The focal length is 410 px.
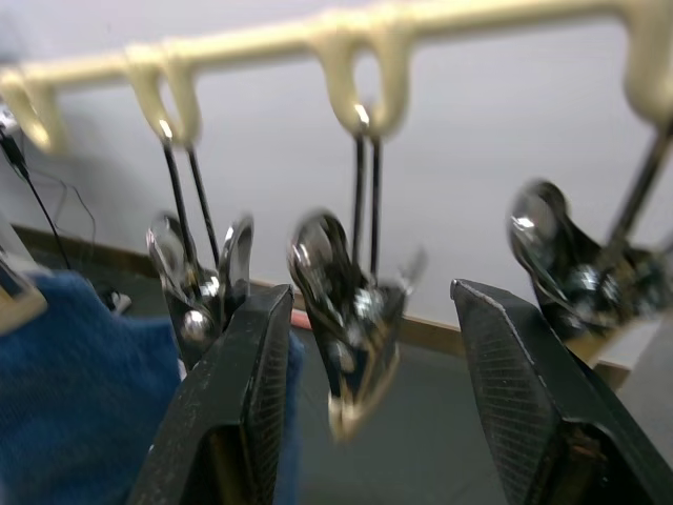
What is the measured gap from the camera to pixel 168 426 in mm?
62

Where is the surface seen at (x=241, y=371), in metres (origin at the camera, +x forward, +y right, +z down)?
(0.067, -0.016, 0.020)

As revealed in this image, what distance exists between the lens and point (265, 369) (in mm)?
72

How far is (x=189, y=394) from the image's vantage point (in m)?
0.065

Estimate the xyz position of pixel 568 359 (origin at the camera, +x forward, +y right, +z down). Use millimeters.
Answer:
(68, 39, 18)

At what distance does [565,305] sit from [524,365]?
3.1 cm

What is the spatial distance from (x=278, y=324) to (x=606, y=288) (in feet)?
0.254

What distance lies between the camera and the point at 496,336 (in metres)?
0.081

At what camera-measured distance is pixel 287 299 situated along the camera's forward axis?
0.098 metres

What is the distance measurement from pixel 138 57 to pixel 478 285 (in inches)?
6.22

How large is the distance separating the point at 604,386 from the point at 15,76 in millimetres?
249

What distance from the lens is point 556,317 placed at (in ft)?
0.296

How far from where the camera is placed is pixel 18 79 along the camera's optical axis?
187 mm

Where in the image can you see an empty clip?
[351,309]

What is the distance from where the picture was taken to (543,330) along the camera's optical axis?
74mm
